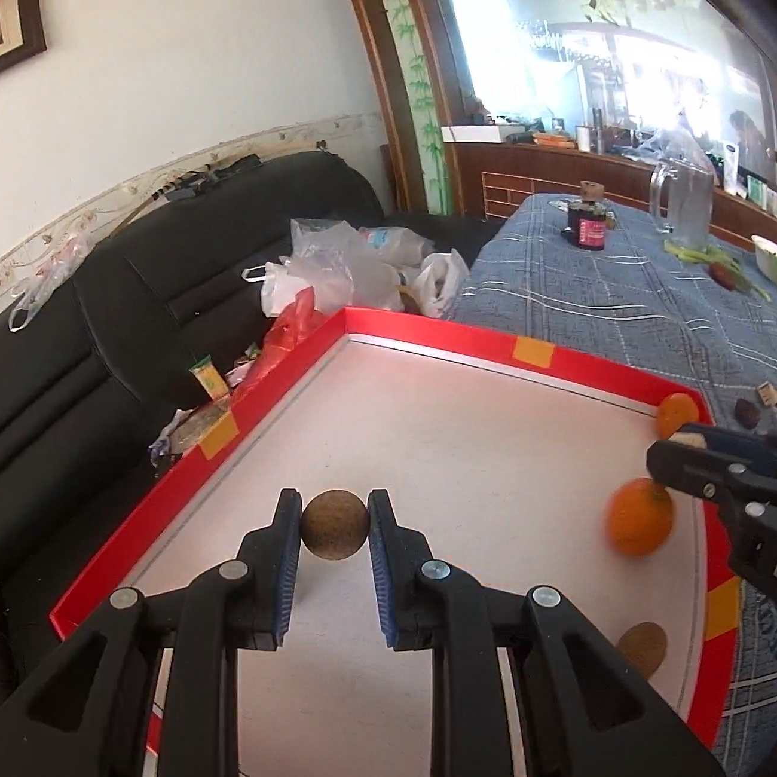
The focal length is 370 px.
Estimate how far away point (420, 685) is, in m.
0.101
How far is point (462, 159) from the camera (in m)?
1.028
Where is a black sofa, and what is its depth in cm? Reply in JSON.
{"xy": [39, 359], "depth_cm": 63.6}
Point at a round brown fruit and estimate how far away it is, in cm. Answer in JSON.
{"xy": [335, 526], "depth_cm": 10.8}
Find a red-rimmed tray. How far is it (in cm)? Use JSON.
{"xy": [434, 336], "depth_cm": 23.7}
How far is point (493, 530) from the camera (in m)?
0.144
